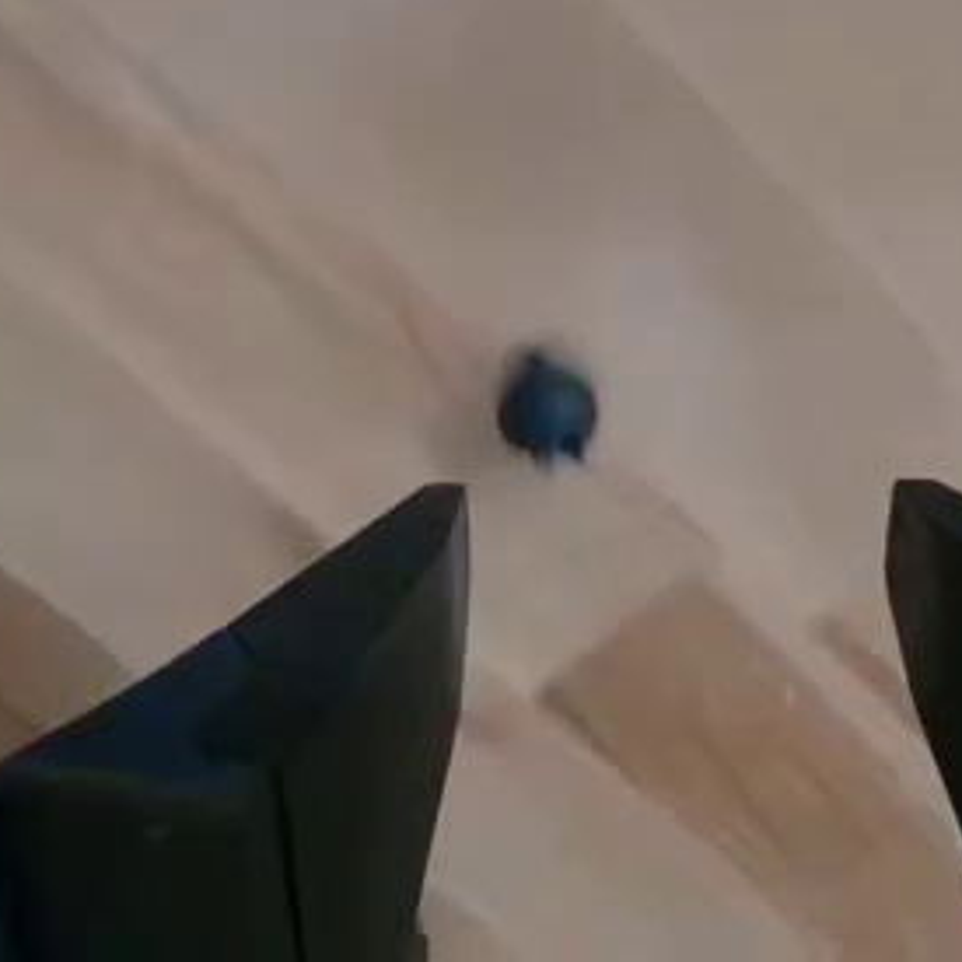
Distance of the tiny dark berry @ (547, 407) from the lens?
6.5 in

the tiny dark berry @ (547, 407) how wide
0.6 in

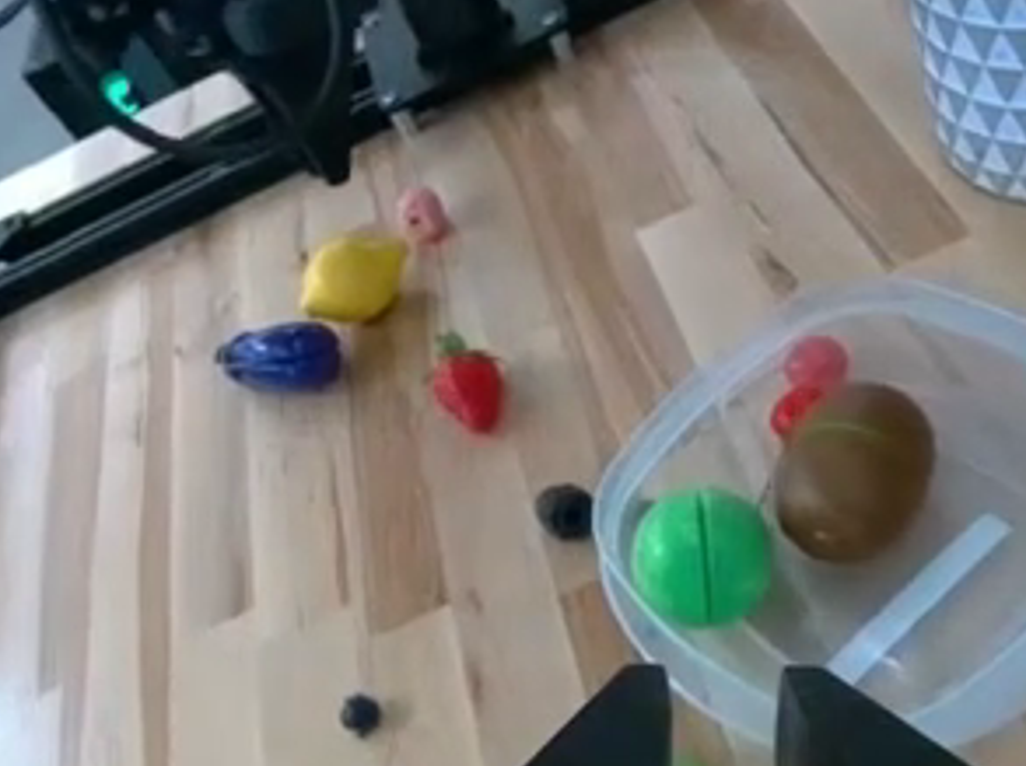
Distance of the green ball @ (698, 550) from the lens?
14.7 in

the green ball @ (698, 550) how wide
1.9 in

